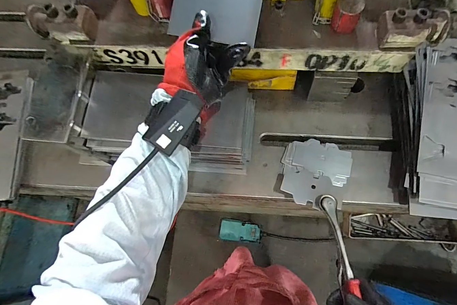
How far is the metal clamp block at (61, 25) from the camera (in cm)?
38.8
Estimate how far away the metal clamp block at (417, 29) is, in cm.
36.3
